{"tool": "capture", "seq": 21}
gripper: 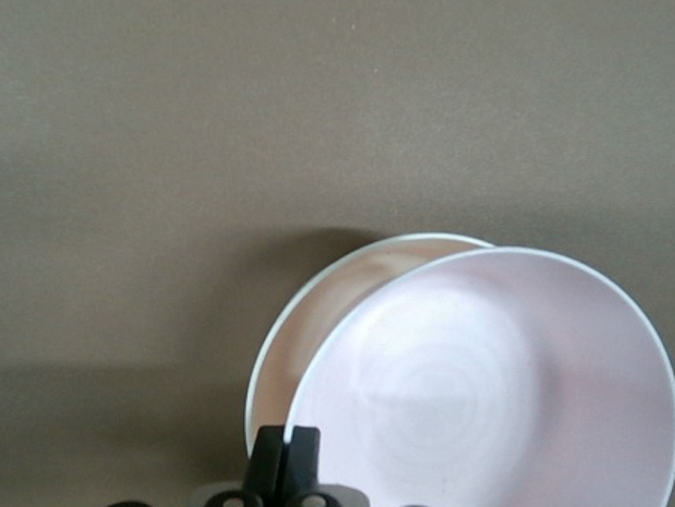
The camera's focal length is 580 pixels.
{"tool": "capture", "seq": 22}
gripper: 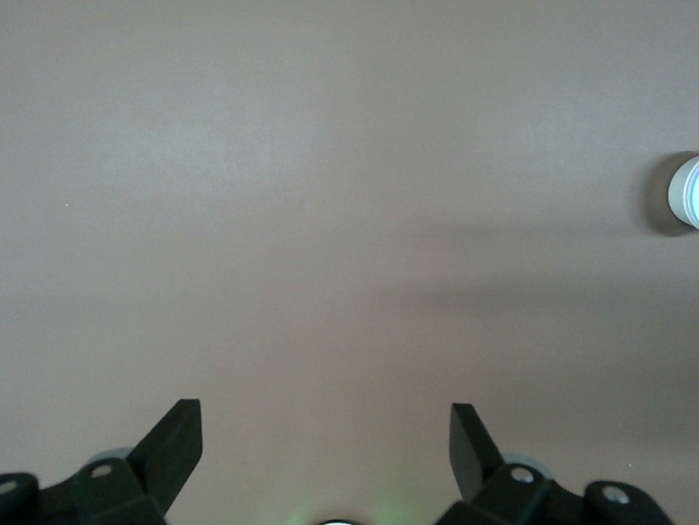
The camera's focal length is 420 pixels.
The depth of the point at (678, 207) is 57.3 cm.
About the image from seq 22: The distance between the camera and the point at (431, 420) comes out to 65.1 cm.
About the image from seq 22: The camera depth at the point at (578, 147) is 58.4 cm.
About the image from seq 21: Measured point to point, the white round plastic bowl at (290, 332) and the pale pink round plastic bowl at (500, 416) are 7.9 cm apart.
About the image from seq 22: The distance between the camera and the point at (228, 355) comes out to 63.5 cm.
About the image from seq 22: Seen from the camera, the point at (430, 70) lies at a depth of 56.7 cm.
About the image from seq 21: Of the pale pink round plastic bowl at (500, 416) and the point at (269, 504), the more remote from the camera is the pale pink round plastic bowl at (500, 416).
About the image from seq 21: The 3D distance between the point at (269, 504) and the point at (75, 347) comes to 10.5 cm.
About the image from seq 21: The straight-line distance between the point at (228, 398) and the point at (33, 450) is 6.9 cm.
